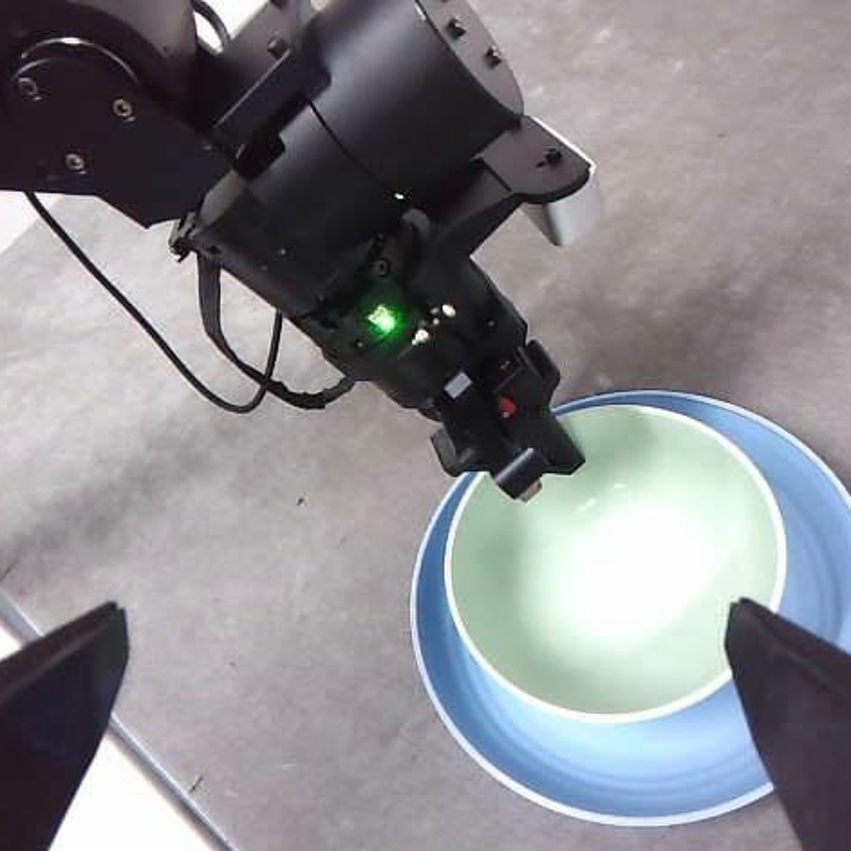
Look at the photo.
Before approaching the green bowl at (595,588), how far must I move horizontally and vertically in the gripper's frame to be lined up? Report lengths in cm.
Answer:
7.9cm to the right, then 13.6cm down
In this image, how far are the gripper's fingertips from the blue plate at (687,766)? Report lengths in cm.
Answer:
25.1cm
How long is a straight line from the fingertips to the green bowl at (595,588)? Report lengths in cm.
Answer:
27.6cm
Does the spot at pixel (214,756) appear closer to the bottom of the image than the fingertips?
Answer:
yes
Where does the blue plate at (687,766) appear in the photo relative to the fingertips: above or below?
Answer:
below
